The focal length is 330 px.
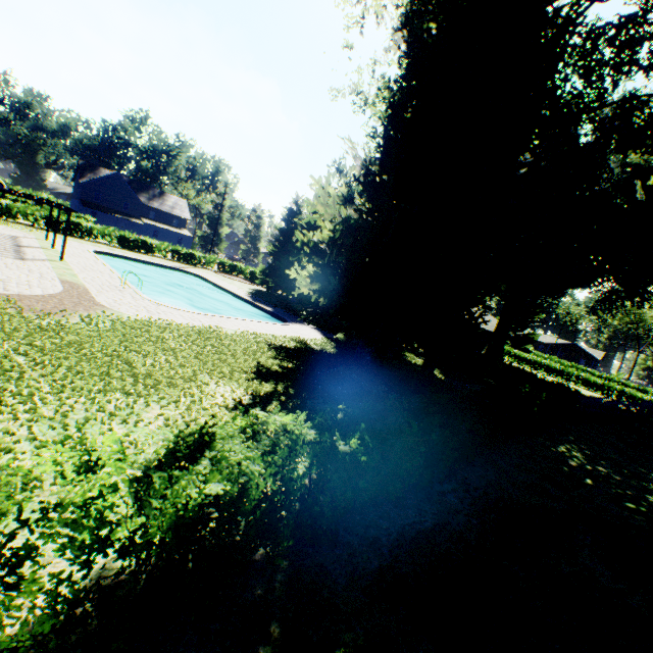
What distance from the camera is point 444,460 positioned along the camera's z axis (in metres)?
8.52

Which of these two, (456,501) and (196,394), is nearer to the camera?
(456,501)

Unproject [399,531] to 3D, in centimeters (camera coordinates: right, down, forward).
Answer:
(133, 373, 595)

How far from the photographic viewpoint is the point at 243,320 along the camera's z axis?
19.5 m

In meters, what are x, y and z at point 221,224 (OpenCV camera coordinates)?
(-22.68, -22.02, 70.81)

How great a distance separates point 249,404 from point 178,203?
81316 millimetres

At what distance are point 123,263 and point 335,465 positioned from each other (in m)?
34.9

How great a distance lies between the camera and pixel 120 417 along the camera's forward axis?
671 cm

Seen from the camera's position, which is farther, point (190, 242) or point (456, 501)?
point (190, 242)

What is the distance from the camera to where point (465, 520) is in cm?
683

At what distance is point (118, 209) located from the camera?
66.8m

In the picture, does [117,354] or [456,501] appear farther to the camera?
[117,354]

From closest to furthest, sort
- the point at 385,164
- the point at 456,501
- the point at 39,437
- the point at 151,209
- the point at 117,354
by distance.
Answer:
the point at 39,437 → the point at 456,501 → the point at 117,354 → the point at 385,164 → the point at 151,209

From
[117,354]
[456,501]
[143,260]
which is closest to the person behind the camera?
[456,501]

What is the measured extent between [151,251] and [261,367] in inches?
1396

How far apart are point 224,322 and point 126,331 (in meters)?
6.21

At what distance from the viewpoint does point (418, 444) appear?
6605 millimetres

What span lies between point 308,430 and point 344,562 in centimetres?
204

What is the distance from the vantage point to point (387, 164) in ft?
48.6

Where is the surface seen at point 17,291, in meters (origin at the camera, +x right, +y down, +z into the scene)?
(-11.65, -1.33, 12.33)

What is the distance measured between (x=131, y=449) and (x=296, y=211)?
116ft

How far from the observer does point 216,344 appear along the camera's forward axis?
1301 cm

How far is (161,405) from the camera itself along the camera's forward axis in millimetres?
7527
